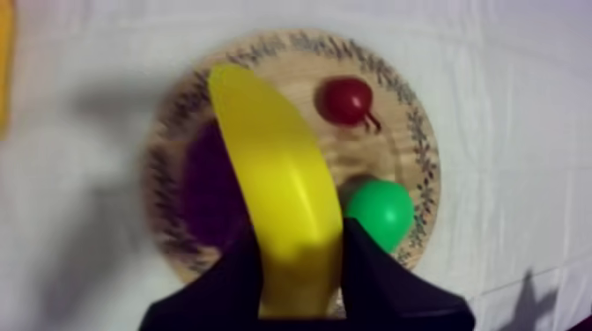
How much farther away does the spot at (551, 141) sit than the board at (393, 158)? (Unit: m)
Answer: 0.071 meters.
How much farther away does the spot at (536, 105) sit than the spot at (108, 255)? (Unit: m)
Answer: 0.112 meters.
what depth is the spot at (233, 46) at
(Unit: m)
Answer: 0.328 meters.
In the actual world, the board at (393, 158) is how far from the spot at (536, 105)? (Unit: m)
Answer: 0.291 meters.
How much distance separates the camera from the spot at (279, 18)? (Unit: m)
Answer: 0.350 meters.
